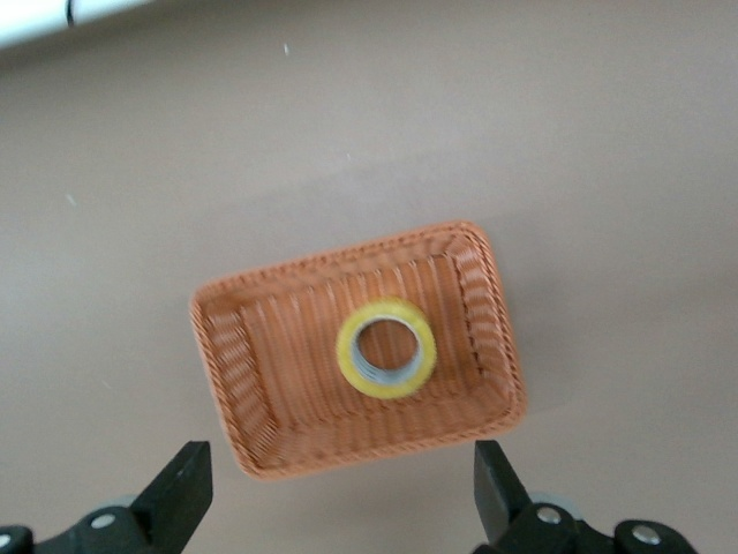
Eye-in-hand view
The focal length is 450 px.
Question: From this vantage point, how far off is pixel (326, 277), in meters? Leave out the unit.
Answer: 0.533

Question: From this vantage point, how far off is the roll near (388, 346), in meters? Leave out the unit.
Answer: 0.557

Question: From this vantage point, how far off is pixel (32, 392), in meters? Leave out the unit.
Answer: 0.598

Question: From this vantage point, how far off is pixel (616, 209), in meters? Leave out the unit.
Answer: 0.522

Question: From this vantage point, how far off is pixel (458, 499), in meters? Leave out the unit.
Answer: 0.578

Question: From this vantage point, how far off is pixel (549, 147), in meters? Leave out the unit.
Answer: 0.518

